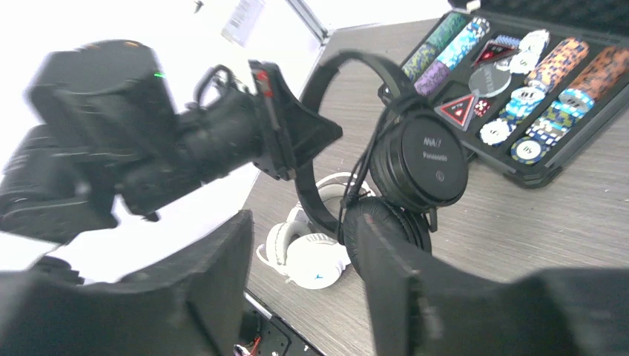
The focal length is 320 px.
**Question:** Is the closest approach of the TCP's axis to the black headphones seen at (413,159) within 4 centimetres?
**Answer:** nope

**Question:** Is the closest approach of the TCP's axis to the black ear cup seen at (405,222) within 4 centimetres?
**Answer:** nope

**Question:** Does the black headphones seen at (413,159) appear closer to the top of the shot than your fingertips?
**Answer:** yep

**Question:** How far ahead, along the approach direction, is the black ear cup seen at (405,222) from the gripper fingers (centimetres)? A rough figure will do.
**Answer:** 3 centimetres

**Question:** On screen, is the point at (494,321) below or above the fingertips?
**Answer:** below

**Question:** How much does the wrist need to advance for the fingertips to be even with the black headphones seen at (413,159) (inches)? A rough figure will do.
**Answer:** 2 inches

